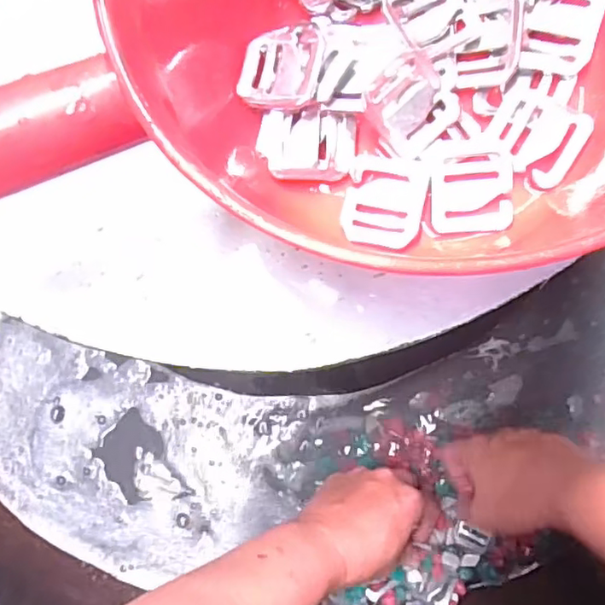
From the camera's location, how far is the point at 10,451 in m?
0.499

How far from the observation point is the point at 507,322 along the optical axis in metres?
0.463

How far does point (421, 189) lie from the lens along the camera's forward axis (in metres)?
0.225

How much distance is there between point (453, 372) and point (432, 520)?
4.62 inches

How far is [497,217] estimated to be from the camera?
8.71 inches

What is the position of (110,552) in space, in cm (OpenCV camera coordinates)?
(-15.6, 20.3, 47.3)

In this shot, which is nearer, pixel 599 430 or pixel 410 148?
pixel 410 148

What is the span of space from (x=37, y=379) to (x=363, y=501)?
0.300m

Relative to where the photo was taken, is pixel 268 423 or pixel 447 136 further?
pixel 268 423

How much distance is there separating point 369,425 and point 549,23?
0.325 meters

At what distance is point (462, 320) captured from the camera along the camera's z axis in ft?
0.741

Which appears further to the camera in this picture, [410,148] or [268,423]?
[268,423]

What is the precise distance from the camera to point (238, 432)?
1.563 ft

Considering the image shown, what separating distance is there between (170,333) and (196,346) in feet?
0.041

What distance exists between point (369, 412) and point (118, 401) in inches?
8.30

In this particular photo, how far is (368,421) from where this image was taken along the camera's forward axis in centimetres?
47.0

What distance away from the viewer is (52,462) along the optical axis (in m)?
0.493

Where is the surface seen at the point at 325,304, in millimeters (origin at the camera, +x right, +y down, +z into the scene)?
(9, 1, 232)

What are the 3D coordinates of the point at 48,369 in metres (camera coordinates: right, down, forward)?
(-0.219, 0.058, 0.502)

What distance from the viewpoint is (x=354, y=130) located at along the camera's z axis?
23.2 centimetres

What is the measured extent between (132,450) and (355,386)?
193 millimetres
